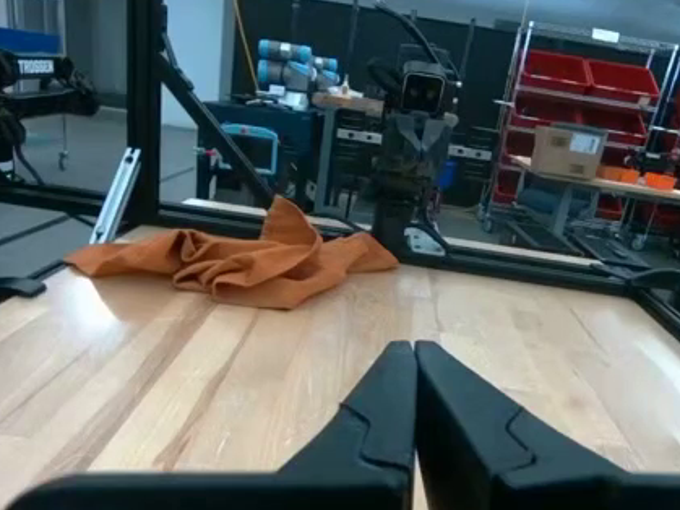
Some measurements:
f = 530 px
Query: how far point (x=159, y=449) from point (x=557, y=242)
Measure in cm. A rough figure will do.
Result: 294 cm
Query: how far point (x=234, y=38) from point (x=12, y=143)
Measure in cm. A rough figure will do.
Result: 378 cm
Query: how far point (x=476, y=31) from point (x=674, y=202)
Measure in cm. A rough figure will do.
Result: 168 cm
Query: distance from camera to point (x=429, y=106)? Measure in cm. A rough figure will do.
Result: 59 cm
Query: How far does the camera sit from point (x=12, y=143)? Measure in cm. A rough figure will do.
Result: 74 cm
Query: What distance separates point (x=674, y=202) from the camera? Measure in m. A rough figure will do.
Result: 2.90 m
